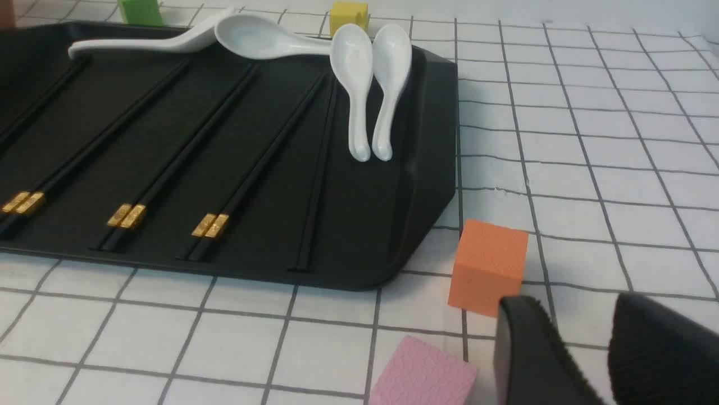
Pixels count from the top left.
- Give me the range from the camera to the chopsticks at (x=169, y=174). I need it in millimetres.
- 380 mm
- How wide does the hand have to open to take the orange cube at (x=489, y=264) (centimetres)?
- 3.6 cm
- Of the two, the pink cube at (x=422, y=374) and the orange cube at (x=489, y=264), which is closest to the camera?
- the pink cube
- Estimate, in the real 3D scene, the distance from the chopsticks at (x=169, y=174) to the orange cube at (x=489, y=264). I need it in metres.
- 0.245 m
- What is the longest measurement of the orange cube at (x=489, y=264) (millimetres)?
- 51 mm
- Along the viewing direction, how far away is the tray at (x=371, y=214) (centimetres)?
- 34.9 cm
